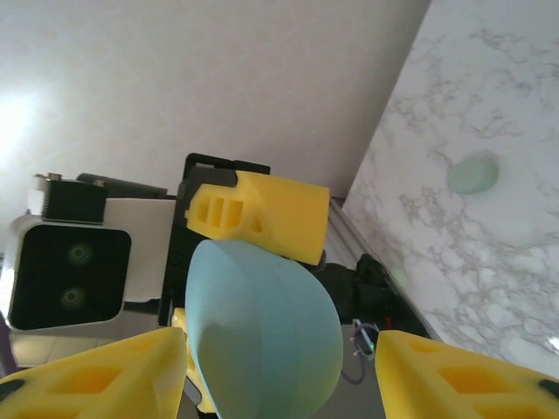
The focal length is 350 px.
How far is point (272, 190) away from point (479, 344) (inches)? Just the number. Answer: 16.2
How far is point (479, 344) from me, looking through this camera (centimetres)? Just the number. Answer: 40.4
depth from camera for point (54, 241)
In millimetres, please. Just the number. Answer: 129
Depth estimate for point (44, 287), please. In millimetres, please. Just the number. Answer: 128
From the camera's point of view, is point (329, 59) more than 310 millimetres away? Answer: yep
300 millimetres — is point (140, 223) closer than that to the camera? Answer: yep
